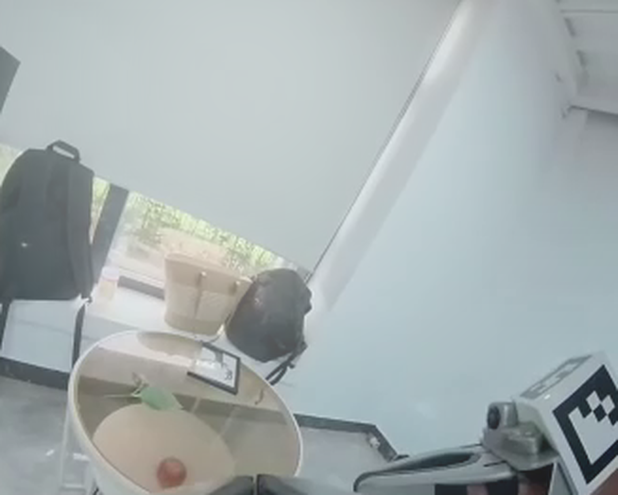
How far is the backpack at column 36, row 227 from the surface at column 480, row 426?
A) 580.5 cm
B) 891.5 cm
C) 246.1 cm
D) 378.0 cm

C

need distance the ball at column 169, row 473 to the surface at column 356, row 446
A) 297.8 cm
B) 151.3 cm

B

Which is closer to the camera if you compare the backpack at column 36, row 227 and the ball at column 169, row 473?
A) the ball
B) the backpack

A

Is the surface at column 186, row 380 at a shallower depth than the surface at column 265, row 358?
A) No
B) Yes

B

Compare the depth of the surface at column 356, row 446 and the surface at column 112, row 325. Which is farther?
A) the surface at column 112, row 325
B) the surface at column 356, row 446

B

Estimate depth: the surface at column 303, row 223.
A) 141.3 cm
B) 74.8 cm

A

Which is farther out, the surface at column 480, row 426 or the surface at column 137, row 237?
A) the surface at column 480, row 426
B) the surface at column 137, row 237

A

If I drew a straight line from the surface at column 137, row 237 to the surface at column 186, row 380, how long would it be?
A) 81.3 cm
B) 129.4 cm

A

